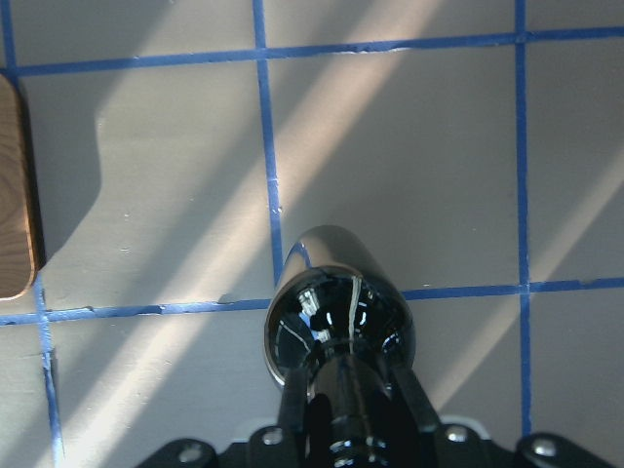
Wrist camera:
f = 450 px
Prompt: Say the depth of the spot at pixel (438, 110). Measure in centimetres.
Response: 42.9 centimetres.

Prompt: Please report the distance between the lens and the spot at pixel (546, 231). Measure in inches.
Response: 17.2 inches.

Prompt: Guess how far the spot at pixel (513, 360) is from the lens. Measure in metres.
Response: 0.450 metres.

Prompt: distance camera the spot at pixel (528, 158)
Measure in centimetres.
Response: 43.2 centimetres.

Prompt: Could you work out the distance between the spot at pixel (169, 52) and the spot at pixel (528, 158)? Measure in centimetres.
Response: 35.7 centimetres.

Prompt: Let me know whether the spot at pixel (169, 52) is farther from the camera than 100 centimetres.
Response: No.

